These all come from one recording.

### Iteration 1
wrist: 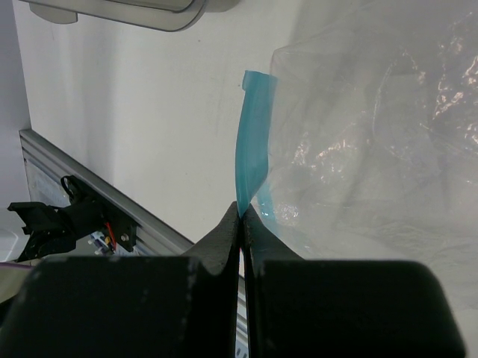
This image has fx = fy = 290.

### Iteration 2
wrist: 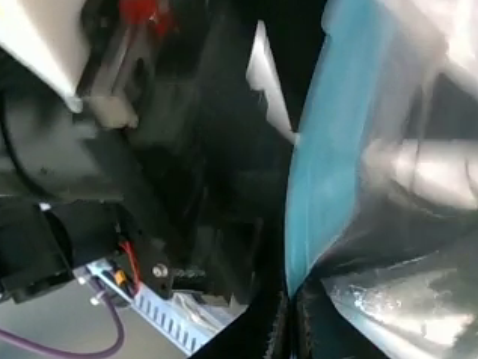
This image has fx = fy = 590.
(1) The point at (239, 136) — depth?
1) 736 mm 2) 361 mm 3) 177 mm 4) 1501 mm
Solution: 3)
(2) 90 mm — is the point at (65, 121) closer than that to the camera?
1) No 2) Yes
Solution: 1)
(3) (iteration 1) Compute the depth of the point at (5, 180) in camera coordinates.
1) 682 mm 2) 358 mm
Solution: 1)
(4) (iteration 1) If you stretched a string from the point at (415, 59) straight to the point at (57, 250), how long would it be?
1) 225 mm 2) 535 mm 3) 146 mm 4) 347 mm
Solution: 2)
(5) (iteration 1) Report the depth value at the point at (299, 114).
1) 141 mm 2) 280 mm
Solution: 2)
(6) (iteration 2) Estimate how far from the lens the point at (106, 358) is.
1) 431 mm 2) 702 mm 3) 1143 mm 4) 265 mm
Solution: 2)
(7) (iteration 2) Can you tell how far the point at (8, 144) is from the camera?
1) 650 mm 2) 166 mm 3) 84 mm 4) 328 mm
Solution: 2)
